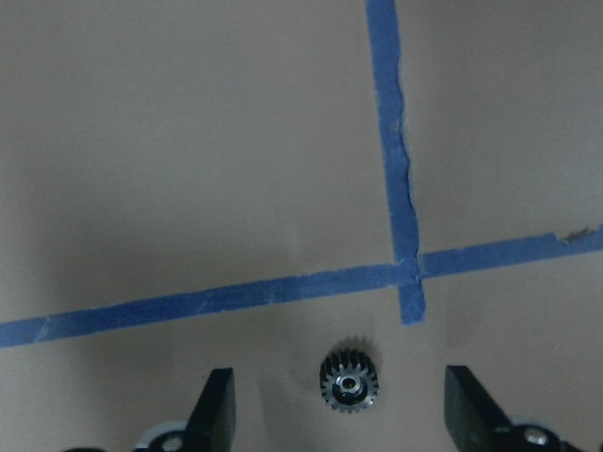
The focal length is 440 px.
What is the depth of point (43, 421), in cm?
17.5
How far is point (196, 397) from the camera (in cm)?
17.4
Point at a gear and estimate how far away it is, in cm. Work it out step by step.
Pixel: (349, 376)
Opposite edges: (343, 351), (353, 411)
Size in pixels = sqrt((353 - 343)**2 + (411 - 351)**2) = 61 px
Real size ~ 2.3 cm
Distance from the camera = focal length * real size / size in pixels = 440 * 2.3 / 61 = 16.6 cm
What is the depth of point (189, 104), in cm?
14.7
